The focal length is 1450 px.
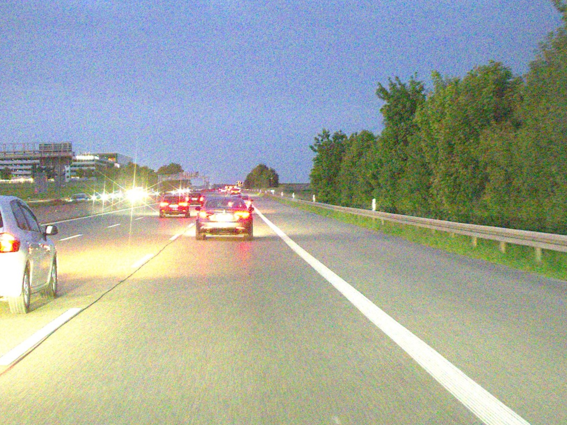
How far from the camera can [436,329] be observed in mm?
16456

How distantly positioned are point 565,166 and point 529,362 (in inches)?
1027

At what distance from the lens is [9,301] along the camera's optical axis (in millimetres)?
16299

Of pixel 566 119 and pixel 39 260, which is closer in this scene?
pixel 39 260

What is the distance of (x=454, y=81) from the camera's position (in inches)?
2643

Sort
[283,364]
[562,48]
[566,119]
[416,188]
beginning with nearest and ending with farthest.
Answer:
1. [283,364]
2. [566,119]
3. [562,48]
4. [416,188]

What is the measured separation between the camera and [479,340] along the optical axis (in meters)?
15.2

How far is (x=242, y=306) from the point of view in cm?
1984

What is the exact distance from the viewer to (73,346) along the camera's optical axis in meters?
14.4

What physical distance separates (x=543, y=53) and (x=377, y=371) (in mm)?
31316

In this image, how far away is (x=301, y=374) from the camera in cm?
1245

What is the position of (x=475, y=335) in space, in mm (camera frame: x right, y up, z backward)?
(2091, -1324, -15842)

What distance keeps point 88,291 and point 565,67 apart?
23.6 metres

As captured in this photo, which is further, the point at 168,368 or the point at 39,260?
the point at 39,260

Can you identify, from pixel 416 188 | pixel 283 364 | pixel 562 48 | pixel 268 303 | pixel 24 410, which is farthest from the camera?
pixel 416 188

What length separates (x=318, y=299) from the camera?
21059 mm

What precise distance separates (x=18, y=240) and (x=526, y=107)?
1375 inches

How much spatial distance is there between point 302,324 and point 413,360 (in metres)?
3.88

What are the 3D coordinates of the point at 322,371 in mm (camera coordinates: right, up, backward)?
(333, -1370, -12574)

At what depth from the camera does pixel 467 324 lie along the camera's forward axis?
17.1 m

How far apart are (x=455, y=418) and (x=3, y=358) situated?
5.07m

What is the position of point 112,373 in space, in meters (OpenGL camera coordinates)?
(-1.46, -1.36, -12.29)

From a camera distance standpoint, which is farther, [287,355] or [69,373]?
[287,355]
